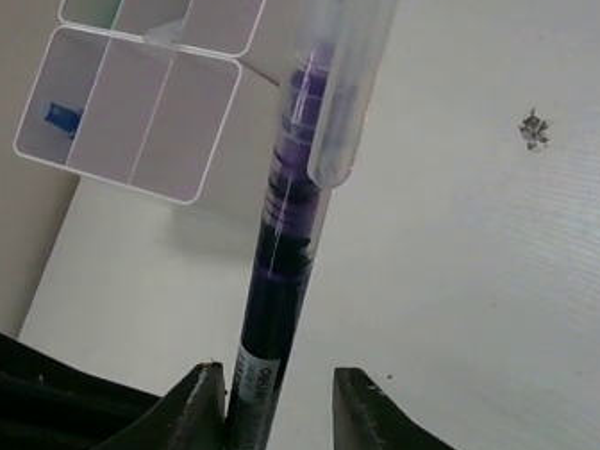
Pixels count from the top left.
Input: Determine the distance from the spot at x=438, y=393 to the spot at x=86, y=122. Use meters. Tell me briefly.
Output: Around 0.291 meters, point to point.
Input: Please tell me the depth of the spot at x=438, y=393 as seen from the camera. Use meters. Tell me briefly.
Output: 0.346 meters.
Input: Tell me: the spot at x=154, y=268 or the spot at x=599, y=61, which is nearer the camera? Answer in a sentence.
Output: The spot at x=599, y=61 is the nearer one.
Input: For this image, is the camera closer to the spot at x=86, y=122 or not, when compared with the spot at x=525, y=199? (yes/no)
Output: No
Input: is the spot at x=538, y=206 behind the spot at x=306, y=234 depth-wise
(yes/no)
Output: Yes
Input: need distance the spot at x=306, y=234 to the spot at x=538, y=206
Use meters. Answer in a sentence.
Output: I get 0.256 meters.
